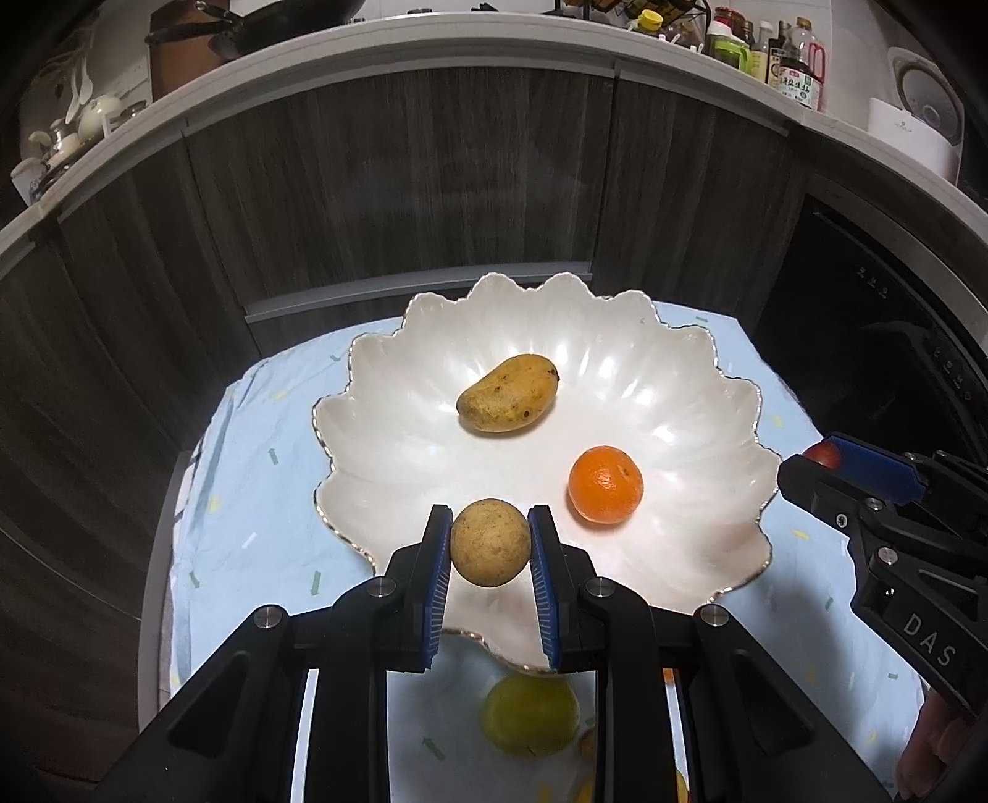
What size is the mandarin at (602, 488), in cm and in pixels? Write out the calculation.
Actual size ≈ 4.4 cm
Edge pixels: (582, 516), (628, 455)
Apparent size = sqrt((628 - 582)^2 + (516 - 455)^2) = 76 px
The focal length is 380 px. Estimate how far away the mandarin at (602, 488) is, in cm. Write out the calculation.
Distance from the camera = focal length * actual size / apparent size = 380 * 4.4 / 76 = 22.0 cm
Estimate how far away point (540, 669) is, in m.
0.120
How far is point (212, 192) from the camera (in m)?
0.350
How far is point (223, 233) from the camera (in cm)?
40.4
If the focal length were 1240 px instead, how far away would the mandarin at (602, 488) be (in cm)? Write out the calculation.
Distance from the camera = focal length * actual size / apparent size = 1240 * 4.4 / 76 = 71.8 cm
